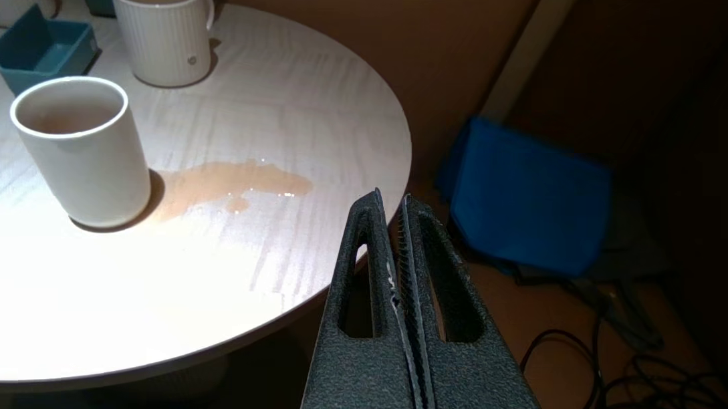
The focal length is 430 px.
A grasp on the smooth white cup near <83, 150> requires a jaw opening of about 7 cm.
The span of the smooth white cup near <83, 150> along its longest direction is 12 cm.
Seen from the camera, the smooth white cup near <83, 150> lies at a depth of 29 cm.
